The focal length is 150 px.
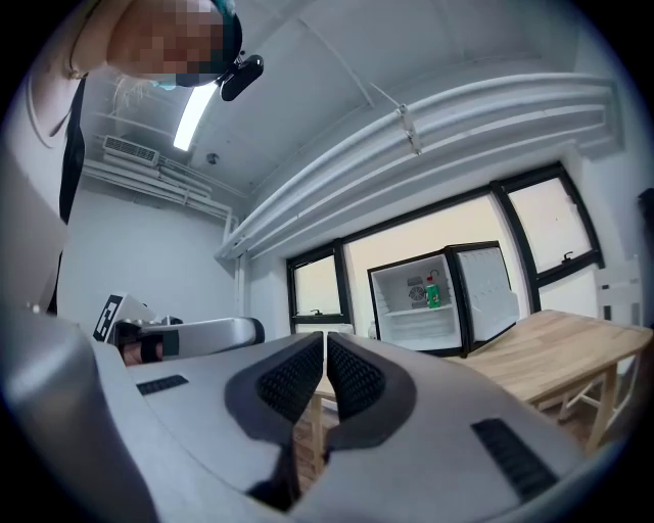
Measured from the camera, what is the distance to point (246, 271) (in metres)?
2.457

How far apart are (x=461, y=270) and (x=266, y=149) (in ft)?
8.910

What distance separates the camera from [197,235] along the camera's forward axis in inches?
82.50

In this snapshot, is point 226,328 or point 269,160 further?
point 269,160

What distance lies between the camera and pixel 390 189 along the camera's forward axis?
4.011 feet

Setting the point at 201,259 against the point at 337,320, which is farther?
the point at 201,259

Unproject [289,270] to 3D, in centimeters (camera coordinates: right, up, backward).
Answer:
(-58.1, -18.2, -227.2)

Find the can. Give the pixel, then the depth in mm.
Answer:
[432,297], 651 mm

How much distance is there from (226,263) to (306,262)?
1527 millimetres

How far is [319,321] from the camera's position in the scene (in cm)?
178.4

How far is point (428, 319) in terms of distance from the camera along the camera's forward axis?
751 millimetres

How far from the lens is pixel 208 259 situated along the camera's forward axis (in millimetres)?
2179

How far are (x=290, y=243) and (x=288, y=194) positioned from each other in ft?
2.572

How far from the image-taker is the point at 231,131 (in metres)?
1.572

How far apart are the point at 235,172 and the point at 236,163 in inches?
7.48

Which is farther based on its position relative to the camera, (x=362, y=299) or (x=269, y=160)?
(x=269, y=160)

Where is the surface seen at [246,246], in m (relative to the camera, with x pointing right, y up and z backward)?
(-1.221, 0.171, -2.150)

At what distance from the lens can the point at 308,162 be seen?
6.132 ft
